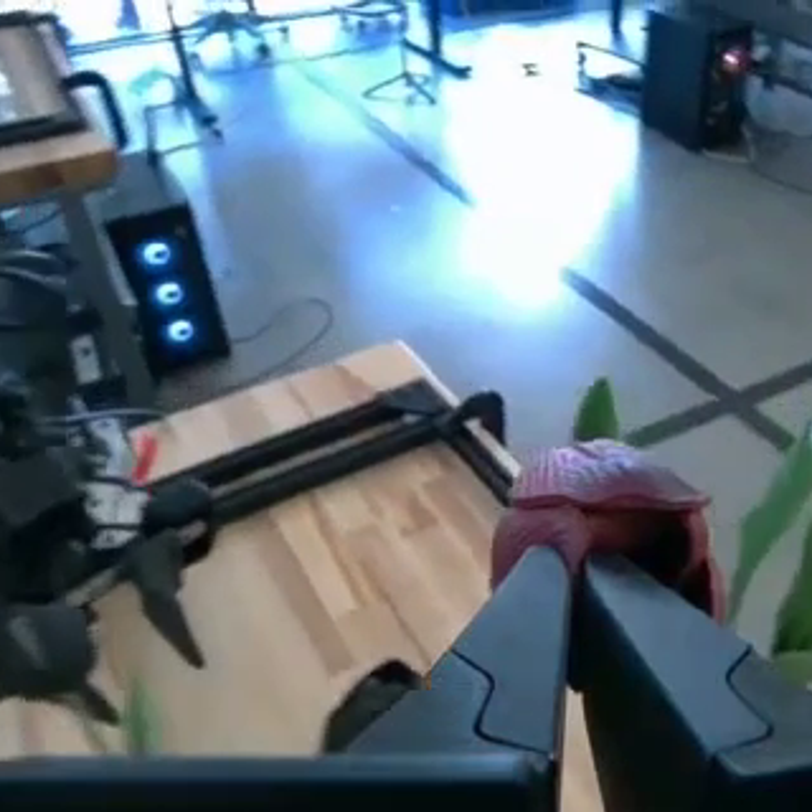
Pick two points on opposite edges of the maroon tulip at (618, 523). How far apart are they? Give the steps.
Actual size ≈ 2.7 cm
Edges: (511, 506), (707, 537)
Apparent size = √((707 − 511)² + (537 − 506)²) = 198 px
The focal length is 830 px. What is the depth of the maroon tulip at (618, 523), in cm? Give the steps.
Depth = focal length × actual size / apparent size = 830 × 2.7 / 198 = 11.3 cm
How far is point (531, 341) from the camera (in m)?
2.470
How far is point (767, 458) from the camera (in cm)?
204.7
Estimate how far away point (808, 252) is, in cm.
282.5
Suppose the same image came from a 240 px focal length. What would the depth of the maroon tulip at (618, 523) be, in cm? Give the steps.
Depth = focal length × actual size / apparent size = 240 × 2.7 / 198 = 3.3 cm
